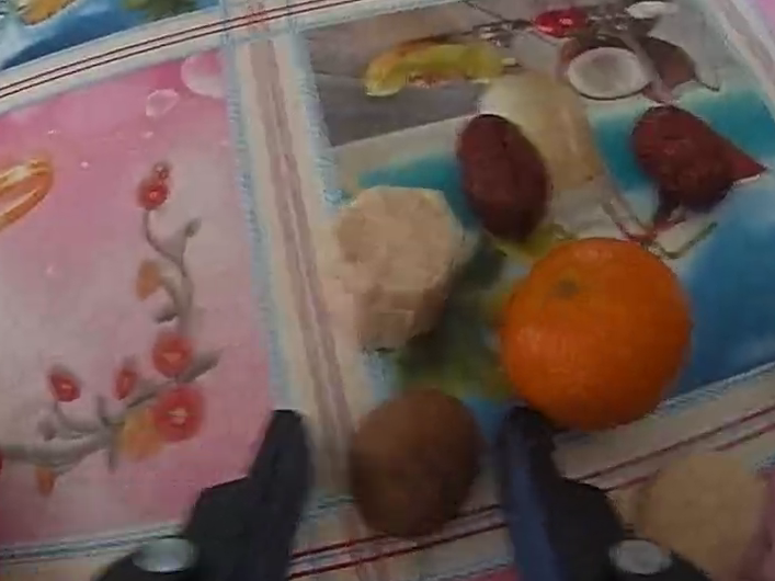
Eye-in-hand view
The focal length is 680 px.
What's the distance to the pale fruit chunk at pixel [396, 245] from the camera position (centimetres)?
roughly 11.4 cm
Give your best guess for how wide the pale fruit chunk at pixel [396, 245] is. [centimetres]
roughly 2.2 cm
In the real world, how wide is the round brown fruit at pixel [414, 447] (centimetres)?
roughly 2.1 cm
